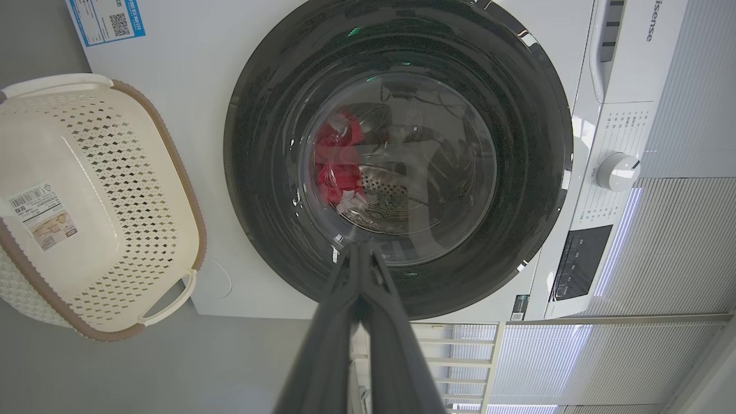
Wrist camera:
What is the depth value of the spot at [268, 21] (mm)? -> 329 mm
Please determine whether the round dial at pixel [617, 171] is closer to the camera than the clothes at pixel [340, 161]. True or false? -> true
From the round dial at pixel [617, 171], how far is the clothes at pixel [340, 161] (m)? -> 0.395 m
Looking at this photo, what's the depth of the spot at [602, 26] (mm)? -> 294 mm
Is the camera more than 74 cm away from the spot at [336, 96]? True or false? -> false
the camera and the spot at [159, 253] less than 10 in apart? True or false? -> false
